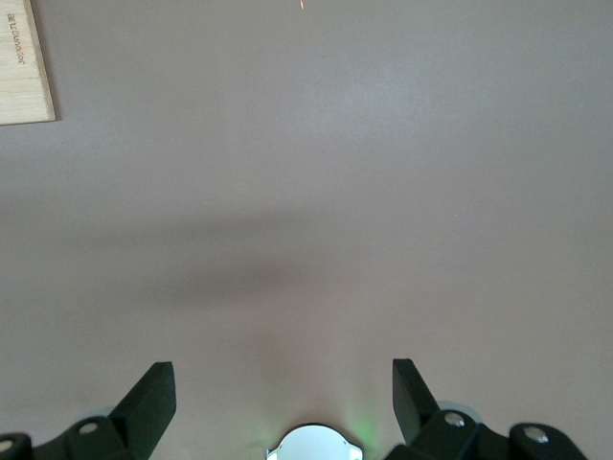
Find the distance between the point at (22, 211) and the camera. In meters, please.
0.636 m
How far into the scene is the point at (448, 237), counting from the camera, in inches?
24.9 in
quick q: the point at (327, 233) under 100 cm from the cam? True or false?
True
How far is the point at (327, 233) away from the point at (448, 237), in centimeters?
20.8 cm
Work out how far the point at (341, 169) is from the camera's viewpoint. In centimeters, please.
61.2 cm
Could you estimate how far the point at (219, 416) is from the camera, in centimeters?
71.8 cm
